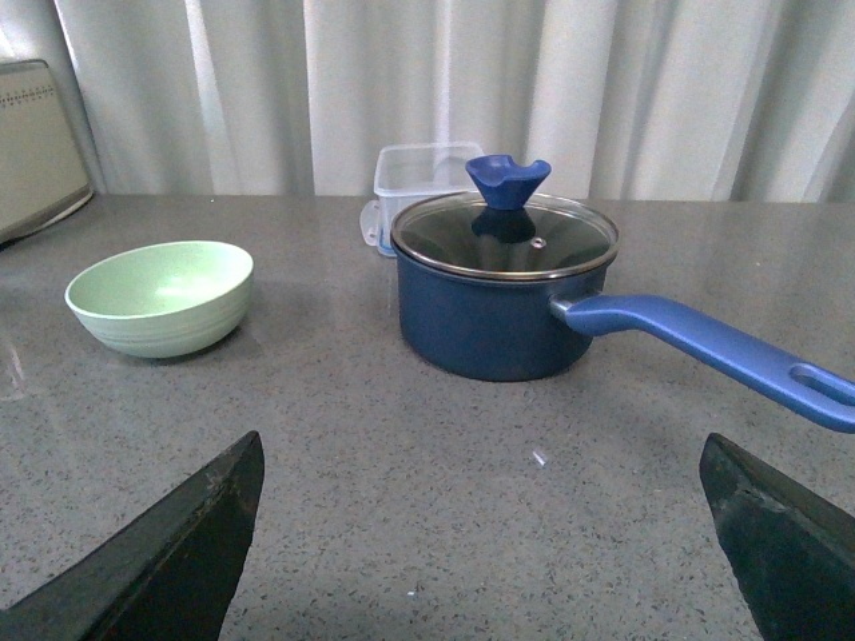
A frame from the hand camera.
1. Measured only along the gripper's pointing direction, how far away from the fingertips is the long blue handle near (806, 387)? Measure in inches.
The fingertips would come level with the long blue handle near (806, 387) after a forward move of 4.4 inches.
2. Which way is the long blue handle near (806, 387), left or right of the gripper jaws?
To bring the tool in line with the long blue handle near (806, 387), nudge it right.
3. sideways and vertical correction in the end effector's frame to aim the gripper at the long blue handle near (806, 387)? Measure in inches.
Aligning the claw with the long blue handle near (806, 387) in the gripper's frame takes 6.2 inches right and 2.7 inches down.
